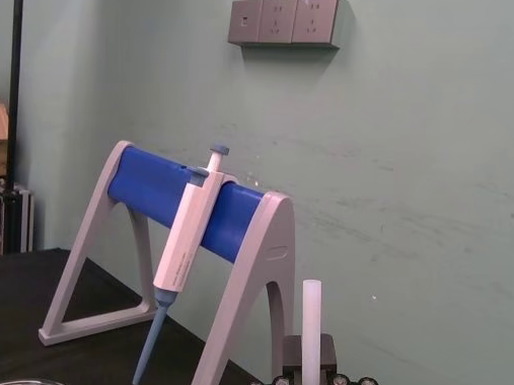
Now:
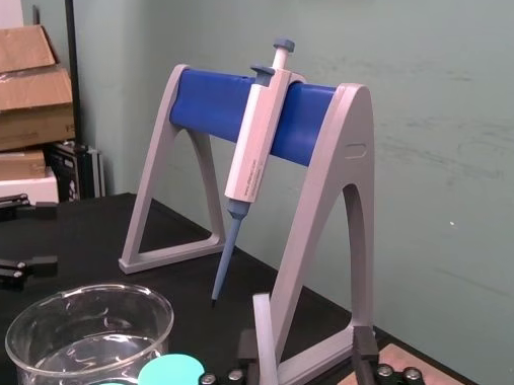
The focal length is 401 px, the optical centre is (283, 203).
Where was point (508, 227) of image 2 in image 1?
[421, 305]
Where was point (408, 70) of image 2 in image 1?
[339, 154]
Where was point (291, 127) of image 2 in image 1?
[221, 223]
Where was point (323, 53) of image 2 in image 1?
[265, 128]
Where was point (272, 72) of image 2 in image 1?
[206, 174]
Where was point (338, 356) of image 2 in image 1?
out of view
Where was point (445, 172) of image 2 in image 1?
[369, 250]
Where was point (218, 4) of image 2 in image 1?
[169, 68]
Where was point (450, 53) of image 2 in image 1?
[376, 144]
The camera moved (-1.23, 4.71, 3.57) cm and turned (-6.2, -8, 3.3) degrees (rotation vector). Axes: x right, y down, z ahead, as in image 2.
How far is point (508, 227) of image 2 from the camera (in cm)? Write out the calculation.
Match in image 1: (421, 305)
Lens distortion: small
Corrected for the turn = (421, 305) rotated by (6.2, 8, -3.3) degrees = (488, 255)
Parallax in y = 255 - 227 = 28 px
Pixels from centre = 255 - 203 = 52 px
Depth = (focal length × move down - pixels from centre × move ahead) / parallax = (401 × 4.71 - 52 × 3.57) / 28 = (1888.71 - 185.64) / 28 = 1703.07 / 28 = 60.8 cm
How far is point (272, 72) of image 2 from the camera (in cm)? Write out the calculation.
Match in image 1: (206, 174)
Lens distortion: small
Corrected for the turn = (206, 174) rotated by (6.2, 8, -3.3) degrees = (260, 134)
Parallax in y = 134 - 72 = 62 px
Pixels from centre = 134 - 203 = -69 px
Depth = (focal length × move down - pixels from centre × move ahead) / parallax = (401 × 4.71 - (-69) × 3.57) / 62 = (1888.71 - (-246.33)) / 62 = 2135.04 / 62 = 34.4 cm
